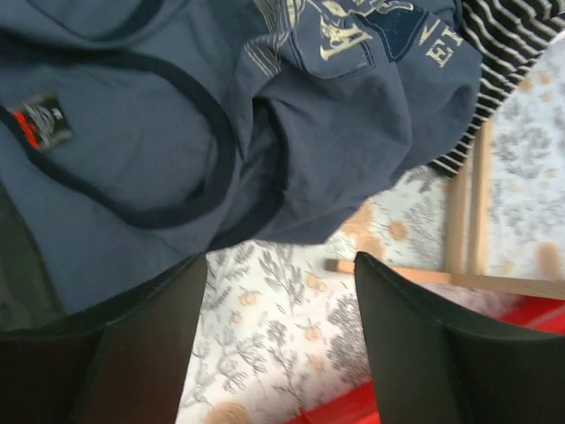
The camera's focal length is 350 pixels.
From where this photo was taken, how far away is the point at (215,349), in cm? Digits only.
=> 29.3
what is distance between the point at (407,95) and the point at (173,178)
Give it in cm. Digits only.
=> 20.4
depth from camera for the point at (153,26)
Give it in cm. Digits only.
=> 29.2
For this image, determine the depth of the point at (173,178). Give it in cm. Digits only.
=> 29.5
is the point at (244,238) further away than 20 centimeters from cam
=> Yes.
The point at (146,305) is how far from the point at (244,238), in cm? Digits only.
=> 21.2
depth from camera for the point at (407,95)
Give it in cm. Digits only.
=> 27.7
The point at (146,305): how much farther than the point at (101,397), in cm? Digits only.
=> 2.3
